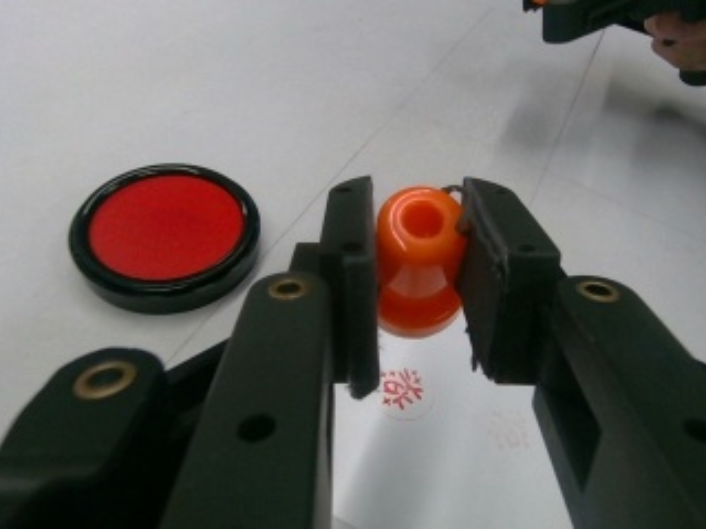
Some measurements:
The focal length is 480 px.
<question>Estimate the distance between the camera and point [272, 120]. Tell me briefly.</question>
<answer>Depth: 0.26 meters.</answer>
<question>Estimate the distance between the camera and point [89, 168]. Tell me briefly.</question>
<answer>Depth: 0.22 meters.</answer>
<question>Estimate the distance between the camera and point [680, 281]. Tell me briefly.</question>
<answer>Depth: 0.22 meters.</answer>
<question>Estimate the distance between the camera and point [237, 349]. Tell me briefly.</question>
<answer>Depth: 0.06 meters.</answer>
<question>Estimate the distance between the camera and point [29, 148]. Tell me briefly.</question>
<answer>Depth: 0.22 meters.</answer>
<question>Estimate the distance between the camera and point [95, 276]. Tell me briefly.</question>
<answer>Depth: 0.17 meters.</answer>
